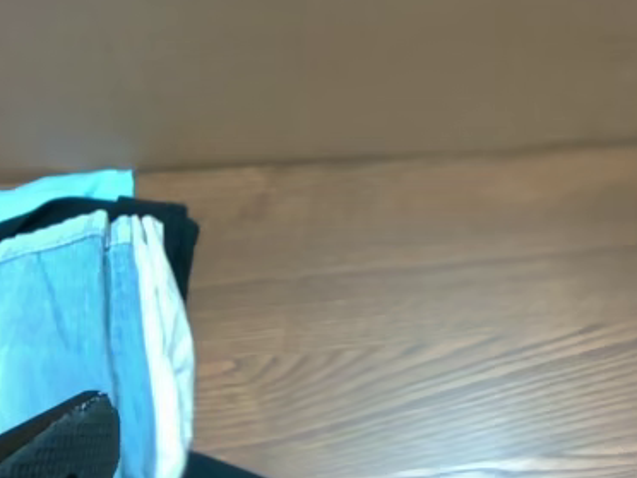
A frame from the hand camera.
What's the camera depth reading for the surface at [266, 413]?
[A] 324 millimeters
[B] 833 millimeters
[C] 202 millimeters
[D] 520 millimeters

D

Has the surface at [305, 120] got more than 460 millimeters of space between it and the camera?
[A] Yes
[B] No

A

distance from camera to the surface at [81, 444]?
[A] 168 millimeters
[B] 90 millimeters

B

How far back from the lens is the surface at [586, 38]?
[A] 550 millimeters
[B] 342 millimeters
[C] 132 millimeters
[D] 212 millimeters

A

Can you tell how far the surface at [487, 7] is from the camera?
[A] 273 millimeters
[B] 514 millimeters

B

